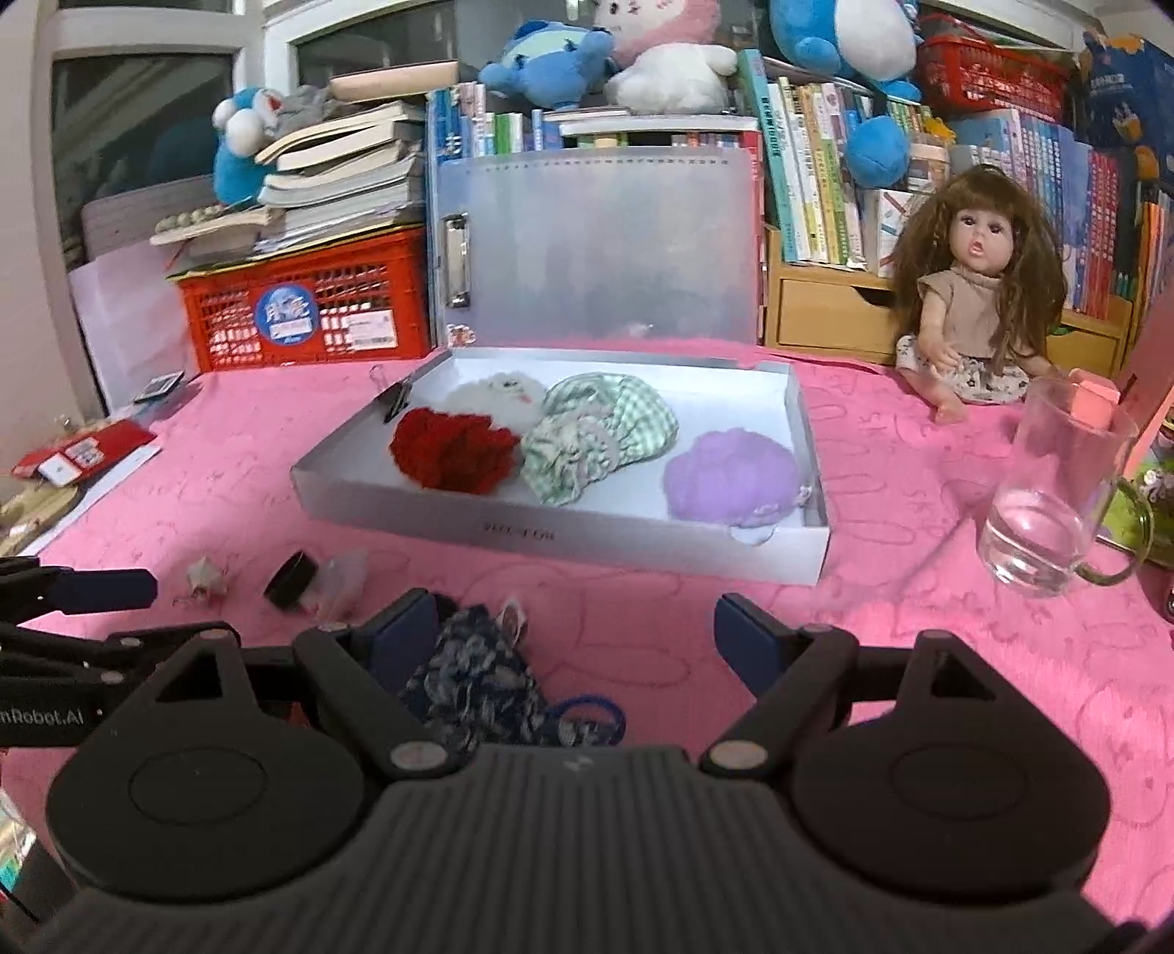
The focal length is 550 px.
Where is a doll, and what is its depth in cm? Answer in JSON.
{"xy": [980, 289], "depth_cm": 39.0}
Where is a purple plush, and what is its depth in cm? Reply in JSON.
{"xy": [735, 478], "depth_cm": 26.5}
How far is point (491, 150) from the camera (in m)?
0.495
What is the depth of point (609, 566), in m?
0.264
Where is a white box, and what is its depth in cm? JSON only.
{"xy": [323, 478], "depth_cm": 29.1}
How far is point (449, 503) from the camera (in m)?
0.271
